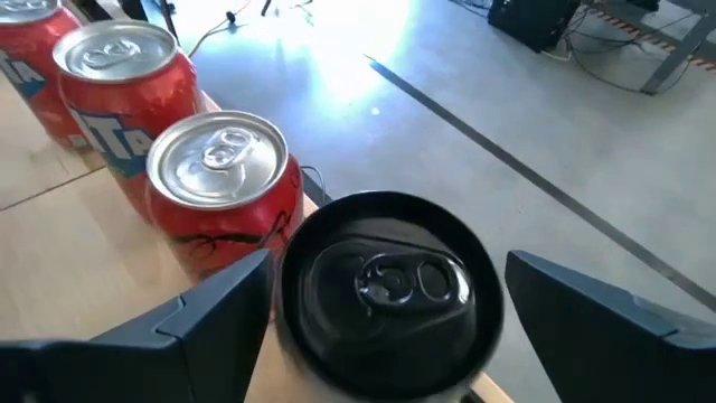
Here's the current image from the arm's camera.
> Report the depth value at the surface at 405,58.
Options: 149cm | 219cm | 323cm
219cm
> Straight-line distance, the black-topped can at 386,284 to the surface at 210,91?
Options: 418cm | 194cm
194cm
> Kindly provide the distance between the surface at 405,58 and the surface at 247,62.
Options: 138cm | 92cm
92cm
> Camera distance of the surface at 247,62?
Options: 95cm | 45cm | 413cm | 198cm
198cm
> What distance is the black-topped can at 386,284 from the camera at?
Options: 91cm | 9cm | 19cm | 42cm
9cm
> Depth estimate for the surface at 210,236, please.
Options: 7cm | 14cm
14cm
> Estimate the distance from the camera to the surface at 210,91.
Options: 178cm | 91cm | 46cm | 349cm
178cm
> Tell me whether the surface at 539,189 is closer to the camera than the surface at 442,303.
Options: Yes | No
No
